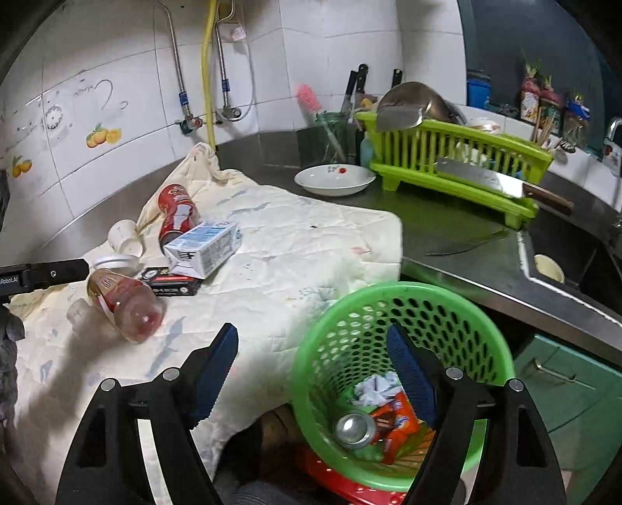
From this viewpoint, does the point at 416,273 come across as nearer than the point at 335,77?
Yes

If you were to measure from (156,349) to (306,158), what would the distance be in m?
0.660

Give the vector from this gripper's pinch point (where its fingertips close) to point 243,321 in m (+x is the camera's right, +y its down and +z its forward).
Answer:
(-0.073, 0.026, 0.120)

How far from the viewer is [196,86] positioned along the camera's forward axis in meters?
0.475

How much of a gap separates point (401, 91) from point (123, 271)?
2.117ft

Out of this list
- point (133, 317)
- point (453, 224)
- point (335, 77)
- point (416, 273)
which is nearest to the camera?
point (133, 317)

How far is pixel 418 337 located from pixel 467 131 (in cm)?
37.3

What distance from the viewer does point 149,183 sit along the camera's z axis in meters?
0.488

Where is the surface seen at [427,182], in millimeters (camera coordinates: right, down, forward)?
(239, -165, 423)

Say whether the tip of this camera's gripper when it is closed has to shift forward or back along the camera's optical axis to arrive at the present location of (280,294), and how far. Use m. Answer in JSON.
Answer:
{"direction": "forward", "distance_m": 0.147}

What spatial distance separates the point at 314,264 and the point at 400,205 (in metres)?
0.254

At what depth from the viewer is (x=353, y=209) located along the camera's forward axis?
406mm

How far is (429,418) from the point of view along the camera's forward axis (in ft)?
0.199

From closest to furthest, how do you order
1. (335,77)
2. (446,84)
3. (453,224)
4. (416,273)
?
(416,273), (453,224), (446,84), (335,77)

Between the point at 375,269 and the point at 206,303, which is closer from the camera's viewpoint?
the point at 206,303

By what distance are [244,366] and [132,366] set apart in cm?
14.3

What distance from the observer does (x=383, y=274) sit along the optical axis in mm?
325

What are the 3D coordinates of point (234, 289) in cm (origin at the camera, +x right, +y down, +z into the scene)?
(-9.4, 3.2, 28.8)

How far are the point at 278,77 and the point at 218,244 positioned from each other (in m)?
0.596

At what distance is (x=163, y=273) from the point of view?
0.298 metres

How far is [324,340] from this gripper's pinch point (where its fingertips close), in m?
0.175

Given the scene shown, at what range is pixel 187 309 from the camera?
26.7cm

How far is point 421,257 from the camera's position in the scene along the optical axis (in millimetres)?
323

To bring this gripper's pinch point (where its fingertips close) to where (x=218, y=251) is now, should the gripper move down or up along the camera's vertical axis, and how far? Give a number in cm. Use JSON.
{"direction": "up", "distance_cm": 5.3}

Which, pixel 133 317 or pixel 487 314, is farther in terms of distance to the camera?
pixel 487 314

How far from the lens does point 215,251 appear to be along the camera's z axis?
0.979 ft

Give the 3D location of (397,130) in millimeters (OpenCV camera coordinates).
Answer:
(159, -243, 366)
